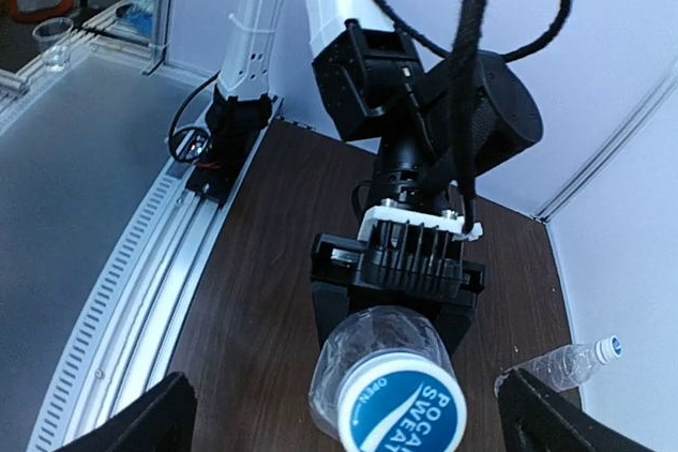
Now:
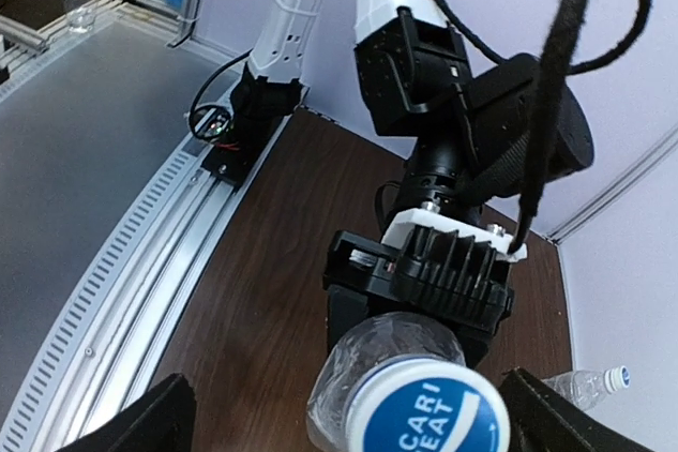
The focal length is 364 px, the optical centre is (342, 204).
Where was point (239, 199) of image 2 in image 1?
[224, 215]
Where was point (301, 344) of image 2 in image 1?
[297, 346]
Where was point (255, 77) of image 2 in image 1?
[226, 98]
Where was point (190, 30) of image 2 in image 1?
[162, 56]
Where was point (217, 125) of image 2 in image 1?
[197, 146]
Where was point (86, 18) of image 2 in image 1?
[61, 56]
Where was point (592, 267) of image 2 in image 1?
[582, 240]
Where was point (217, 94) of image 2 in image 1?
[195, 116]
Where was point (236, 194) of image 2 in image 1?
[221, 210]
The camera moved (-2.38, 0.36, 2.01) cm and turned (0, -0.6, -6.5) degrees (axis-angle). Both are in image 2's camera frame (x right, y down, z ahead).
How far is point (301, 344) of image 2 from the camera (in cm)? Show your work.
Same point in image 1: (297, 346)
Lens distortion: too large to triangulate
Depth by eye ≈ 42.1 cm
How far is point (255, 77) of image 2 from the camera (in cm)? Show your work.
Same point in image 1: (226, 98)
Lens distortion: too large to triangulate
Depth by eye ≈ 43.8 cm
